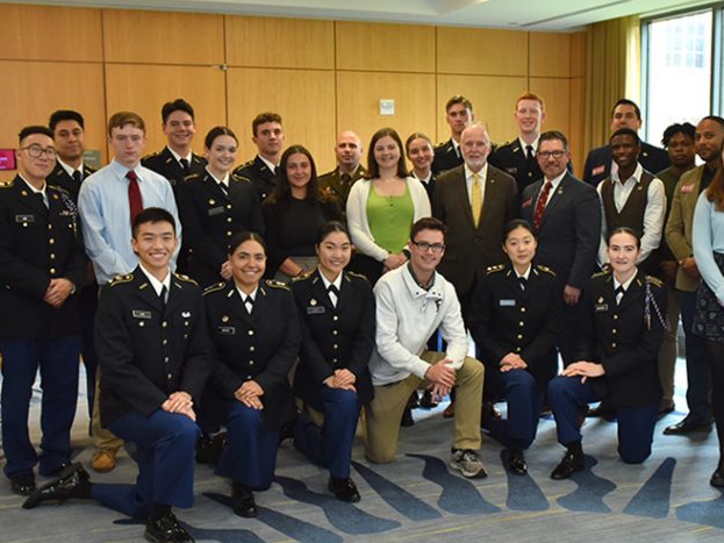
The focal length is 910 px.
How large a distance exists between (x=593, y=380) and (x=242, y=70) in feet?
17.1

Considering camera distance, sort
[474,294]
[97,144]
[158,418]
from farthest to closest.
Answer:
1. [97,144]
2. [474,294]
3. [158,418]

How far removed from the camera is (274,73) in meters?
8.70

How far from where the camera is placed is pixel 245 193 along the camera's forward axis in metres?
4.82

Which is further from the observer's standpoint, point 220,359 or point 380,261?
point 380,261

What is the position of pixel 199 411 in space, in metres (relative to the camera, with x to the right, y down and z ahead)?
(-0.71, 0.61, 4.03)

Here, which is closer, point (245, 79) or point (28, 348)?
point (28, 348)

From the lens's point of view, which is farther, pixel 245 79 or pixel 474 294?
pixel 245 79

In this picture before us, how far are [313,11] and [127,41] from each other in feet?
5.54

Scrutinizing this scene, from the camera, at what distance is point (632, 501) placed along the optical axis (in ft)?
13.2

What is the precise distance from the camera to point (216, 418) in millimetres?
4094

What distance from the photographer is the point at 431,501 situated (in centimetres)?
408

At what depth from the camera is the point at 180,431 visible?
11.8 ft

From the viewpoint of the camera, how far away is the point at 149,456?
12.3 ft

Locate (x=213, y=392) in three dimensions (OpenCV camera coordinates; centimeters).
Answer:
(-66, 54, 408)

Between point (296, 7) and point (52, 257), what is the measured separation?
15.5 ft

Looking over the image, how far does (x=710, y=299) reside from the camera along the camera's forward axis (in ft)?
13.7

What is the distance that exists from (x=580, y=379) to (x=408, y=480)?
101 centimetres

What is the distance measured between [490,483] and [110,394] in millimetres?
1790

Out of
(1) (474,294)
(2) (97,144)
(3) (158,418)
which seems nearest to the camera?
(3) (158,418)

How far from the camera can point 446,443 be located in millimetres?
4965

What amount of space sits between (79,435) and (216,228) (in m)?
1.50

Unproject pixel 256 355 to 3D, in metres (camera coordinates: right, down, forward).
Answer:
(-0.47, 0.38, 4.12)
